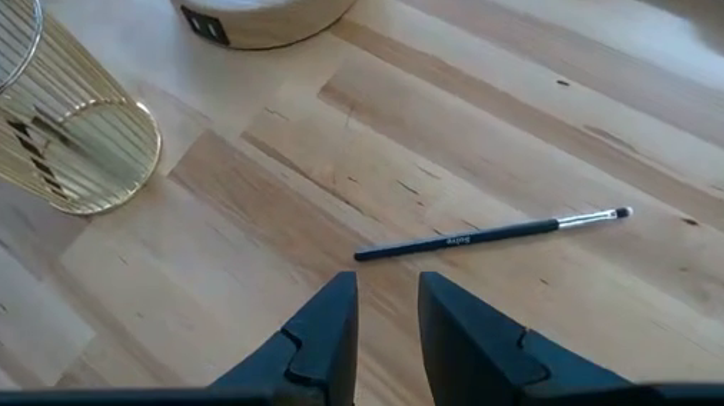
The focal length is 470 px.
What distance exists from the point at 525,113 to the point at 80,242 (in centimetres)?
26.7

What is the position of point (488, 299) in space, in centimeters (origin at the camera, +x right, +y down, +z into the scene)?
(6.3, 4.8, 23.5)

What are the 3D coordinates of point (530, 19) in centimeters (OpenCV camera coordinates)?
(10.5, -11.5, 29.5)

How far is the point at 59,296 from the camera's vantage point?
0.828 feet

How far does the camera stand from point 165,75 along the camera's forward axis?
0.302 metres

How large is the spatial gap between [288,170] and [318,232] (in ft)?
0.138

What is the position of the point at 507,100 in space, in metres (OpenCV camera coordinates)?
(0.085, -0.060, 0.275)

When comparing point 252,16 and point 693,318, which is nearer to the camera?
point 693,318

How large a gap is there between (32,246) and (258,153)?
142 mm

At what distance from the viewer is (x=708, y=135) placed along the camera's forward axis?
0.257 m

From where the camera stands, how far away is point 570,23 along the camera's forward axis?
0.956ft

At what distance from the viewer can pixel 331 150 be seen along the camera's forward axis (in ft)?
0.893

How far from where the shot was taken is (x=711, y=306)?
0.225 metres

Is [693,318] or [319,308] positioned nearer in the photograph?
[319,308]

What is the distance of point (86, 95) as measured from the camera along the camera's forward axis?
22.9 cm

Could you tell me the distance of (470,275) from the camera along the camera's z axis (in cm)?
24.0

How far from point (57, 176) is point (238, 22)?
134 millimetres

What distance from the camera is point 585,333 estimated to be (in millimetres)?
225

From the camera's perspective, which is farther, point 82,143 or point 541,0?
point 541,0

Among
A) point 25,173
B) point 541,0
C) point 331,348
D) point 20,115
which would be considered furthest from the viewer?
point 541,0

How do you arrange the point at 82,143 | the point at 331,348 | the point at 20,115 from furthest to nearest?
1. the point at 82,143
2. the point at 20,115
3. the point at 331,348

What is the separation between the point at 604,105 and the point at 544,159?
0.050 meters

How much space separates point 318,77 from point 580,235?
0.576ft
